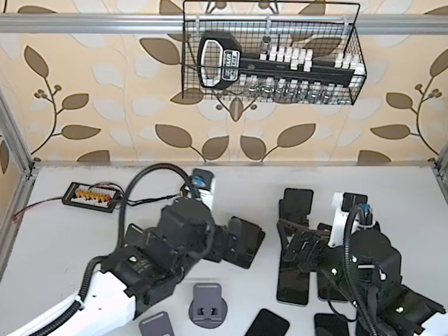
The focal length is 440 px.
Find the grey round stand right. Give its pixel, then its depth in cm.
(207, 309), 90.0 cm
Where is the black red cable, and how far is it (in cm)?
(55, 198), 114.4 cm
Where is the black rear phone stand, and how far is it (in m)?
(294, 207), 1.043 m
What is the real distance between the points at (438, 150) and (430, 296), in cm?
47.4
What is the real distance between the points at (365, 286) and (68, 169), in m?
0.896
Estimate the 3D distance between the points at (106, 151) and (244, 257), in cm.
51.4
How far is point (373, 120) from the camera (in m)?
1.146
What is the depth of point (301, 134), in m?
1.194
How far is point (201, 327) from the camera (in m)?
0.925
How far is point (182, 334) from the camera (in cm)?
93.5
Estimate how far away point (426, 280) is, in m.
0.995
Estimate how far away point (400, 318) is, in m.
0.582
